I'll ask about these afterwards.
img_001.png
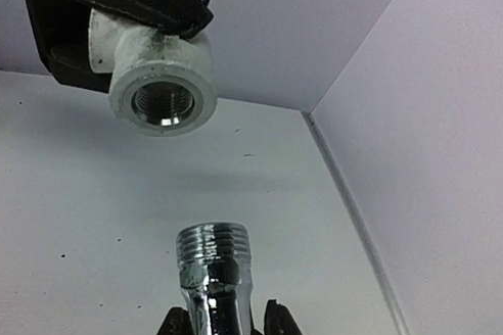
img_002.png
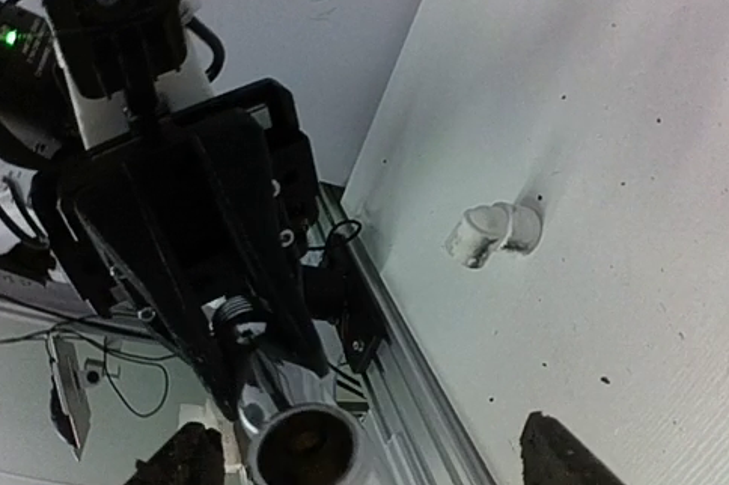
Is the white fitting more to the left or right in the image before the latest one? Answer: left
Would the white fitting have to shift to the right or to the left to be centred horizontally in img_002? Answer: left
